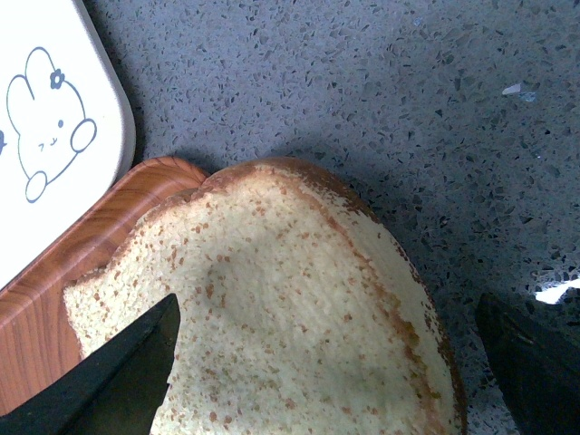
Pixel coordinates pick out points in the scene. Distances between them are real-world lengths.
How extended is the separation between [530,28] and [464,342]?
9.2cm

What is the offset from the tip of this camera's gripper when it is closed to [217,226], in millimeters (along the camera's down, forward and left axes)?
(-21, 3, 29)

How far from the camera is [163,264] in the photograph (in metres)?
0.120

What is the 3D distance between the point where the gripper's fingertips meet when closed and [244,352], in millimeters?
26

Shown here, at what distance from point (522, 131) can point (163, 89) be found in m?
0.139

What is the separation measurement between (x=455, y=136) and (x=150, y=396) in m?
0.110

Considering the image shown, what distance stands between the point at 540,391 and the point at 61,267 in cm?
20.1

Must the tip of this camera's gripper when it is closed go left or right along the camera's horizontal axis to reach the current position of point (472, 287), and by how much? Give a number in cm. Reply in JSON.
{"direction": "right", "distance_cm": 4.7}

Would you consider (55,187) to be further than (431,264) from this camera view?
Yes

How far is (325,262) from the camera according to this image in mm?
84

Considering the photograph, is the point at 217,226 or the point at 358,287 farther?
the point at 217,226

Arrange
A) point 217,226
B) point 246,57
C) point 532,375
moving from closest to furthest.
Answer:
point 532,375 < point 217,226 < point 246,57

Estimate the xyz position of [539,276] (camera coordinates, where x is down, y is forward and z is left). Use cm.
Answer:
(1.5, 10.1, -7.0)

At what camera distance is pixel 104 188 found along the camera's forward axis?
164 mm

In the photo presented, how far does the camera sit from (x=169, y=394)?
125 mm

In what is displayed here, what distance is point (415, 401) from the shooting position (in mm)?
76

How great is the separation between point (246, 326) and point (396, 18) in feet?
0.351

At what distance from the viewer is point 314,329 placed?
0.088 m

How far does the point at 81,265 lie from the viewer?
17.9 centimetres

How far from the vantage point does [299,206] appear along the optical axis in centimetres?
8.7

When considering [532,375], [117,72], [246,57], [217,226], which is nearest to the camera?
[532,375]

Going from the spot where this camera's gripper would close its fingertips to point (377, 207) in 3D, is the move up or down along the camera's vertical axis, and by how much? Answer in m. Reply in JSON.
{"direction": "up", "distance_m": 0.027}

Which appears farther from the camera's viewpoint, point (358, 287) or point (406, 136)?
point (406, 136)

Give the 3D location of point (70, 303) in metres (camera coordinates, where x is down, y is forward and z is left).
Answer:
(0.036, 0.156, 0.096)

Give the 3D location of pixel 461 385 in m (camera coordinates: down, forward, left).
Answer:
(0.040, 0.086, -0.041)

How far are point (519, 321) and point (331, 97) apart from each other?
0.290 ft

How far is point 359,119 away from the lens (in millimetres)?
122
